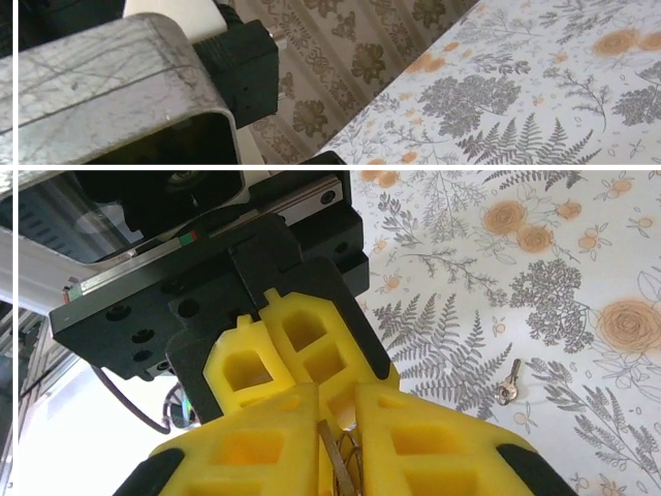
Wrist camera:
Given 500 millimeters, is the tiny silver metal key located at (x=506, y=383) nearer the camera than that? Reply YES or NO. YES
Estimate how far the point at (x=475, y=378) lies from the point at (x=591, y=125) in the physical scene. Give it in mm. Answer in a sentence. The 3D distance between the point at (x=591, y=125) and the point at (x=475, y=378) comes to 275 millimeters.
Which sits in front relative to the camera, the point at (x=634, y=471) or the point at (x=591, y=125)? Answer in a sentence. Looking at the point at (x=634, y=471) and the point at (x=591, y=125), the camera sits closer to the point at (x=634, y=471).
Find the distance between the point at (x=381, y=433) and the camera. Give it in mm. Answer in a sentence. The camera sees the point at (x=381, y=433) at a depth of 68 millimeters.
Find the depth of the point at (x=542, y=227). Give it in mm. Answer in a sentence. From the look of it, the point at (x=542, y=227) is 370 millimeters from the camera.
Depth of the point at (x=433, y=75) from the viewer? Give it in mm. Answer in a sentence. In camera coordinates, the point at (x=433, y=75) has a depth of 604 millimeters.
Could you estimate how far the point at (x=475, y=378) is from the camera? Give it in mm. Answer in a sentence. The picture puts the point at (x=475, y=378) at a depth of 333 millimeters.
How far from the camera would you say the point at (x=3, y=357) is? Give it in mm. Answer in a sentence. From the look of it, the point at (x=3, y=357) is 1024 millimeters from the camera.
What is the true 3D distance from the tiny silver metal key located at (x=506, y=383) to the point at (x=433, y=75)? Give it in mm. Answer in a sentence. The distance separating the tiny silver metal key located at (x=506, y=383) and the point at (x=433, y=75) is roughly 467 millimeters.
